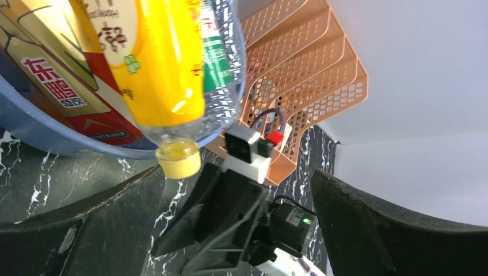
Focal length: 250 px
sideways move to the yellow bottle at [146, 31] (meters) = left: 0.046
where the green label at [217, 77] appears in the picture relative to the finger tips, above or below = above
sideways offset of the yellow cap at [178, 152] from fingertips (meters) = left: 0.040
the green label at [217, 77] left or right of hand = left
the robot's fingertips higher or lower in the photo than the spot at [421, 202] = higher
